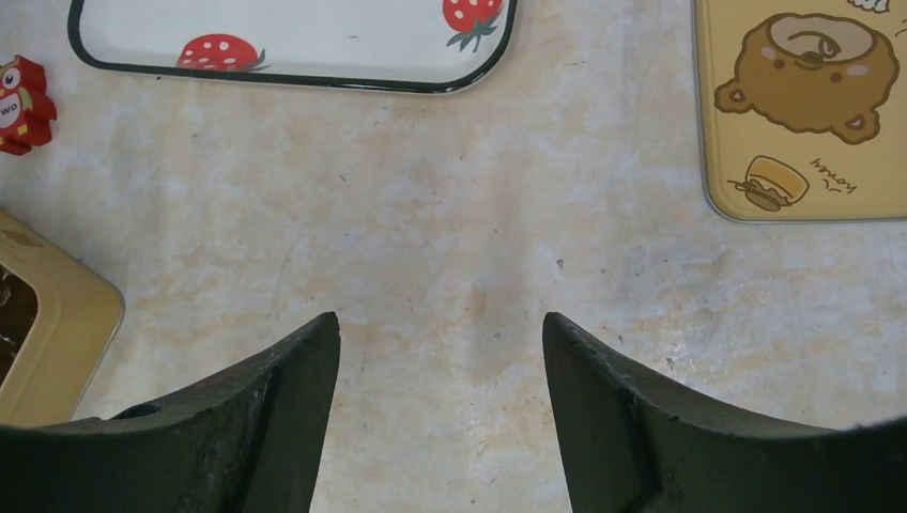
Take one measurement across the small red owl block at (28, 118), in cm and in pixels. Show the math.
Actual size ≈ 7.3 cm
Opposite edges: (28, 60), (28, 151)
Size in pixels = 151 − 60 = 91 px
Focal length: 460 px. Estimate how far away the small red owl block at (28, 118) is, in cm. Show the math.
Distance = focal length × actual size / size in pixels = 460 × 7.3 / 91 = 36.9 cm
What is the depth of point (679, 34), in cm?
28.2
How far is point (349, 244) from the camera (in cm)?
31.3
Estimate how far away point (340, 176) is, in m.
0.320
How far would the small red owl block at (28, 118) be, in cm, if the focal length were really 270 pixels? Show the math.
Distance = focal length × actual size / size in pixels = 270 × 7.3 / 91 = 21.7 cm
